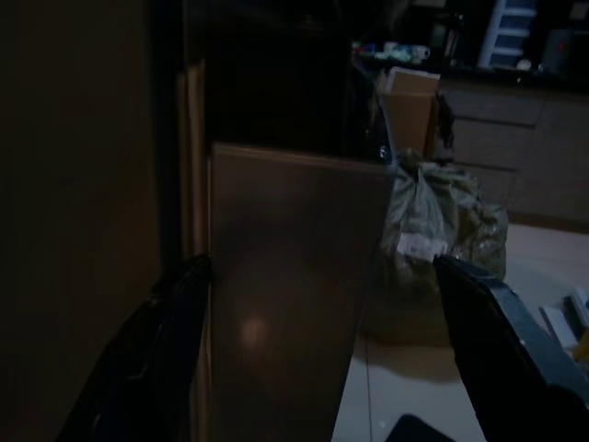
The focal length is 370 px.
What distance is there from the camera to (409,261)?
0.991 metres

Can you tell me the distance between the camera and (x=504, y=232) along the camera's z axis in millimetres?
1033

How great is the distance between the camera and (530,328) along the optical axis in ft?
0.235

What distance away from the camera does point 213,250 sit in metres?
0.108

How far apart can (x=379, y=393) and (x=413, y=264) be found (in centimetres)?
35.2

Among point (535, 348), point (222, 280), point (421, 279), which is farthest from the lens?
point (421, 279)

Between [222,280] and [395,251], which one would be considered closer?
[222,280]

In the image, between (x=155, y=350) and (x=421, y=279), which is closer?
(x=155, y=350)

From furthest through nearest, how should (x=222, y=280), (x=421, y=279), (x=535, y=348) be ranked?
(x=421, y=279) > (x=222, y=280) > (x=535, y=348)

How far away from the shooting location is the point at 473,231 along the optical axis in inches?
40.24

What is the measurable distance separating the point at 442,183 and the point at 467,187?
0.225 ft

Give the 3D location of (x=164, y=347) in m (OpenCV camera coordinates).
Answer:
(-0.026, 0.026, 0.074)

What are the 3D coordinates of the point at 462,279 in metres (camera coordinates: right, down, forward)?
(0.042, 0.015, 0.093)

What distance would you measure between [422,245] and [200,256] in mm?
969

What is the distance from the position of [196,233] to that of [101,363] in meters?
0.045

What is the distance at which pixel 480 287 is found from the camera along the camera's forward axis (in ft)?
0.279

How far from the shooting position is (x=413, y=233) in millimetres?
1009

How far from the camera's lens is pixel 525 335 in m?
0.070

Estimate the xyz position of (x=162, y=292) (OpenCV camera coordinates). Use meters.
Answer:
(-0.031, 0.017, 0.086)

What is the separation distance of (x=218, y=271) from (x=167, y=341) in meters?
0.041

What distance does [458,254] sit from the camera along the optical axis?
1.007 meters

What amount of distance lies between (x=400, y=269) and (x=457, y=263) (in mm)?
931

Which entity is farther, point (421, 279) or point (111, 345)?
point (421, 279)
